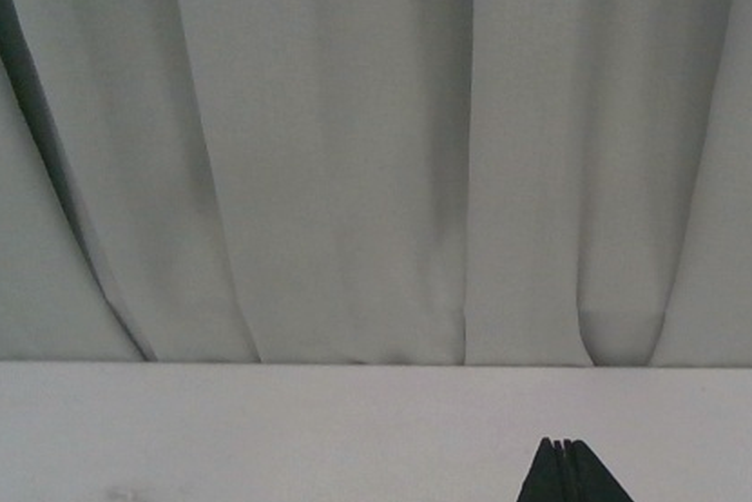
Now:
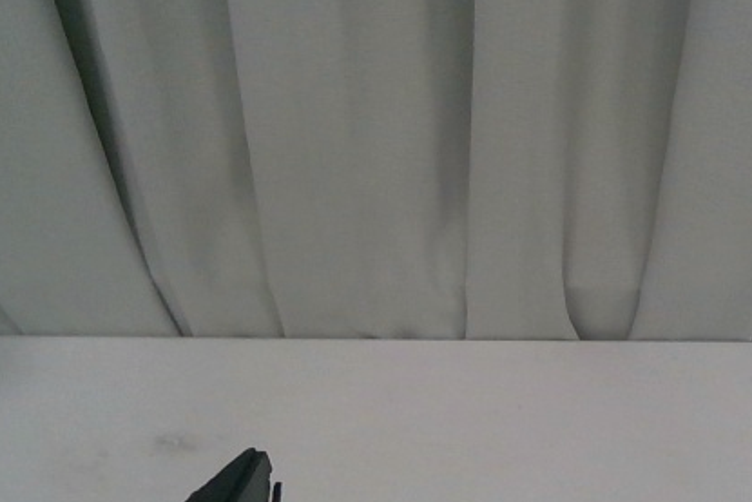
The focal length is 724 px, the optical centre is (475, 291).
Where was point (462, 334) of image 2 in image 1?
[461, 360]
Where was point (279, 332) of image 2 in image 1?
[255, 357]
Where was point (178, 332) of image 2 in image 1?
[141, 356]
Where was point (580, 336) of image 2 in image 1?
[595, 362]
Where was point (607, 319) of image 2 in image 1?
[626, 344]
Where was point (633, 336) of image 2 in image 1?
[654, 362]
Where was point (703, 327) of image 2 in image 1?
[736, 352]
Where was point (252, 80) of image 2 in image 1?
[207, 75]
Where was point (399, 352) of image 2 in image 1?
[389, 381]
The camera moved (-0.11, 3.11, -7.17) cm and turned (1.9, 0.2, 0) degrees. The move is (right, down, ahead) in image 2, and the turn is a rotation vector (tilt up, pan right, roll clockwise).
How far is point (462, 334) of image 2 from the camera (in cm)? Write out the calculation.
Match in image 1: (461, 360)
Lens distortion: small
Without the rotation = (461, 360) rotated by (-1.9, -0.2, 0) degrees = (458, 384)
Disparity in y = 384 - 334 = 50 px
Pixels from centre = 384 - 291 = 93 px
Depth = (focal length × move down - pixels from centre × move ahead) / disparity = (724 × 3.11 - 93 × (-7.17)) / 50 = (2251.64 - (-666.81)) / 50 = 2918.45 / 50 = 58.4 cm
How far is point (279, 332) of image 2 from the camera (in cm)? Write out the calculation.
Match in image 1: (255, 357)
Lens distortion: small
Without the rotation = (255, 357) rotated by (-1.9, -0.2, 0) degrees = (251, 381)
Disparity in y = 381 - 332 = 49 px
Pixels from centre = 381 - 291 = 90 px
Depth = (focal length × move down - pixels from centre × move ahead) / disparity = (724 × 3.11 - 90 × (-7.17)) / 49 = (2251.64 - (-645.3)) / 49 = 2896.94 / 49 = 59.1 cm
